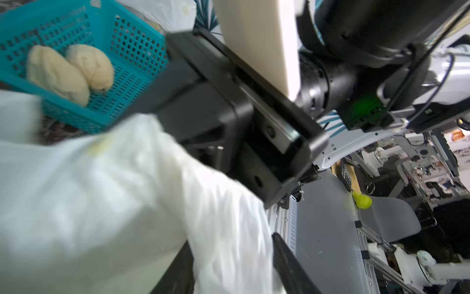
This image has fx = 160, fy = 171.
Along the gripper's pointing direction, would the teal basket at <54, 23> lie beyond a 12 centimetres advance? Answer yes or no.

yes

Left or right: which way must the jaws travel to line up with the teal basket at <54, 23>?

Hmm, left.

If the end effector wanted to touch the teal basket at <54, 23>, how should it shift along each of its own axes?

Move the gripper 28.9 centimetres to the left, 13.3 centimetres up and 25.7 centimetres forward.

